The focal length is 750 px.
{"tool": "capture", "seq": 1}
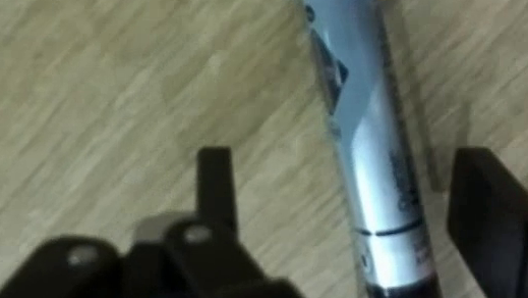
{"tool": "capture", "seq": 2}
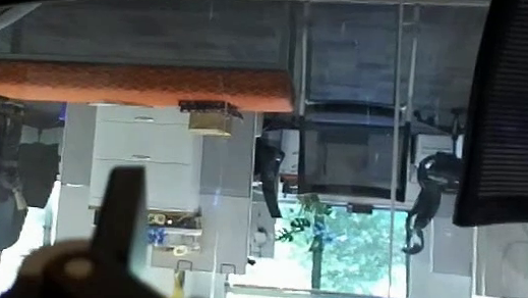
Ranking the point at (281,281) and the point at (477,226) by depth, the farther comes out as the point at (281,281).
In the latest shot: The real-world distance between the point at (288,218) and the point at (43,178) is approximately 166 cm.
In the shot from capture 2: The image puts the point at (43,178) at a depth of 494 cm.
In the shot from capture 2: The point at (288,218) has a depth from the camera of 482 cm.
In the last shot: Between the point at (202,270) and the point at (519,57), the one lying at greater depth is the point at (202,270).
